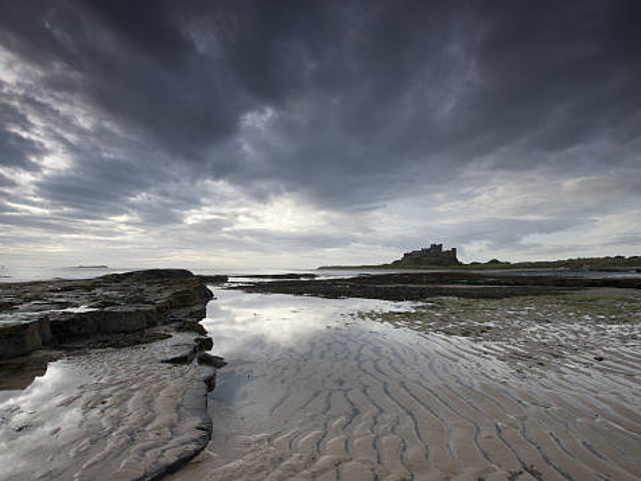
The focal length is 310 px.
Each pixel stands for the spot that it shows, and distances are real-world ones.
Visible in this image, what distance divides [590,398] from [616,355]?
3.30m

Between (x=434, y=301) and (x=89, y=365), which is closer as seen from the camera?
(x=89, y=365)

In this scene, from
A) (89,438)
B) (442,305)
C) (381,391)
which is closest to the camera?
(89,438)

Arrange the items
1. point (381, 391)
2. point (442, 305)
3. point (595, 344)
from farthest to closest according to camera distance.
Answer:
point (442, 305) → point (595, 344) → point (381, 391)

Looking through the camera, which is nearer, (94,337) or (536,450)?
(536,450)

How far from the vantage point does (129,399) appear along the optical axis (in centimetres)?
459

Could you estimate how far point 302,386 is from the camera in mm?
5699

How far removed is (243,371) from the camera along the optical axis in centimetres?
653

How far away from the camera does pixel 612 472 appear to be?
124 inches

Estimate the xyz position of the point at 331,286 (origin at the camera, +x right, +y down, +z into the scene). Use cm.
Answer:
(104, 498, 3255)

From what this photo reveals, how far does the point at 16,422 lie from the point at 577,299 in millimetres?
22683

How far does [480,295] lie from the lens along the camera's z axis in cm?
2121

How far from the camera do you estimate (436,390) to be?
211 inches

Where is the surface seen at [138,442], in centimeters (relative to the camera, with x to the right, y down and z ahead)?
(-212, 236, 342)

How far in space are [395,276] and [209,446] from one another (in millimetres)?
46844

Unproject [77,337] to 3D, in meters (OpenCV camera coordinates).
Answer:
(-6.84, 2.77, 8.28)

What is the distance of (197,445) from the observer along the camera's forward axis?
136 inches

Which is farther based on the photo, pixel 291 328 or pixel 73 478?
pixel 291 328

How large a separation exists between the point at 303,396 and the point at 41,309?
33.8 ft

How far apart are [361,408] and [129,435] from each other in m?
3.15

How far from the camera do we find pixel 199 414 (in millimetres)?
4180

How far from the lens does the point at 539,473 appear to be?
10.2 feet

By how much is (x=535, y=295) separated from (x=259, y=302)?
709 inches
